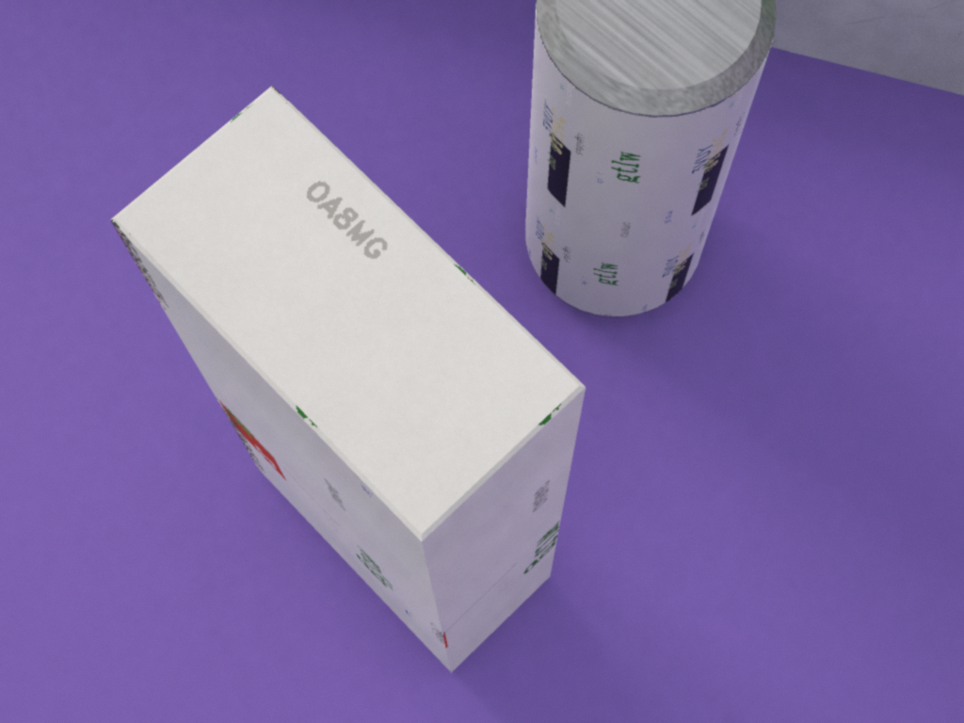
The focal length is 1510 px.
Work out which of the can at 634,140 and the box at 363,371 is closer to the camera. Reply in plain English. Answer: The box, it seems.
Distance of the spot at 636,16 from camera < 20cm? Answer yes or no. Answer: no
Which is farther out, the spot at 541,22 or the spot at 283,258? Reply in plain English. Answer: The spot at 541,22 is farther.
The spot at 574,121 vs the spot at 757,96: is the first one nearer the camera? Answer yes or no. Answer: yes
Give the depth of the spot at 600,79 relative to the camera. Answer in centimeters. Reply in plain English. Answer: The depth is 32.4cm.
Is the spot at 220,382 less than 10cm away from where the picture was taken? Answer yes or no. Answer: no
